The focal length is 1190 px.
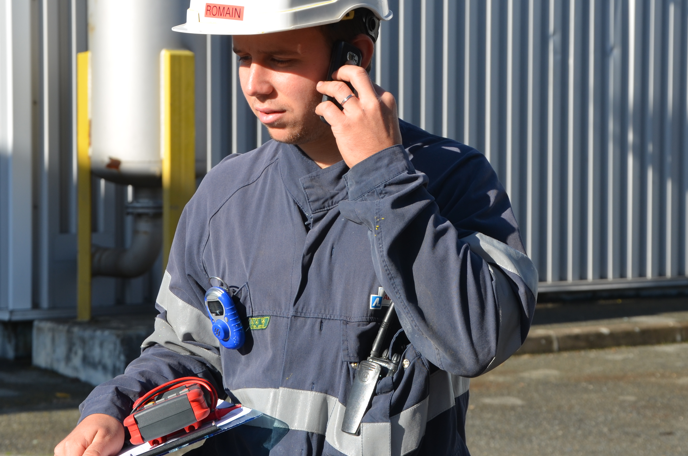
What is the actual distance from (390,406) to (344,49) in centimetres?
62

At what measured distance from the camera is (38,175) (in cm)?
855

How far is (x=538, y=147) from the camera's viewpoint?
10.5 m

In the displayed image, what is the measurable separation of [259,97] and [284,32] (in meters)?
0.12

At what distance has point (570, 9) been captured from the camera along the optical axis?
418 inches

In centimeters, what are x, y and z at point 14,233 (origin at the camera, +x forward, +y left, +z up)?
(842, 233, -3)

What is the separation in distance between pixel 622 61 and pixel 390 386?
30.9 ft

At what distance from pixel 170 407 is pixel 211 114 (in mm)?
7076

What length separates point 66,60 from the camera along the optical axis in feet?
28.1

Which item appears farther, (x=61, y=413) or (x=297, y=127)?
(x=61, y=413)

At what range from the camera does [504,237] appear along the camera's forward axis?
2.02 metres

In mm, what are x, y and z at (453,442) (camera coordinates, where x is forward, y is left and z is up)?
(2091, -192, -376)

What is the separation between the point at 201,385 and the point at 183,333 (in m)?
0.19

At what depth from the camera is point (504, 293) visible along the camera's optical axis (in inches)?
73.7

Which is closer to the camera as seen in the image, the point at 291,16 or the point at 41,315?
the point at 291,16

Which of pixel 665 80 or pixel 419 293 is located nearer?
pixel 419 293

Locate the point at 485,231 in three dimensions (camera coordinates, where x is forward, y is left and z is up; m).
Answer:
(2.02, -0.24, -0.01)

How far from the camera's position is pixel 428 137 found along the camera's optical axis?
2171 mm

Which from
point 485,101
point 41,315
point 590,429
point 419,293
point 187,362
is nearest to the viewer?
point 419,293

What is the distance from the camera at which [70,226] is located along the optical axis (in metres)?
8.72

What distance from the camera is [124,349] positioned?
7404 millimetres

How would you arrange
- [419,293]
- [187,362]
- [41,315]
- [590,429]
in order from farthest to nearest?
[41,315] → [590,429] → [187,362] → [419,293]

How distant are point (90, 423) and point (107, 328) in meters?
5.78
